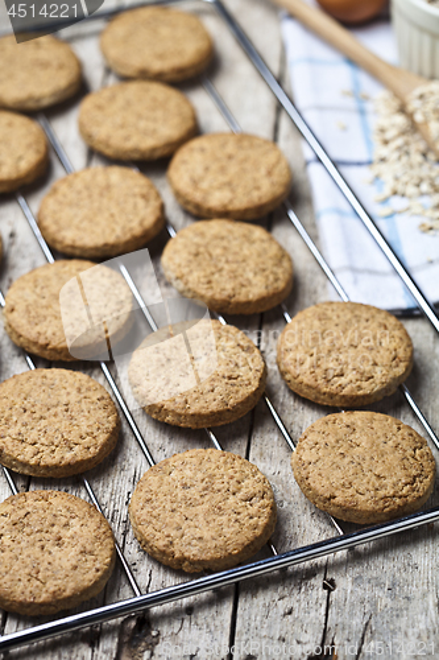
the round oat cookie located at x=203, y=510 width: 6.5 cm
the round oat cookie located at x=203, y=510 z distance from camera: 46.1 cm
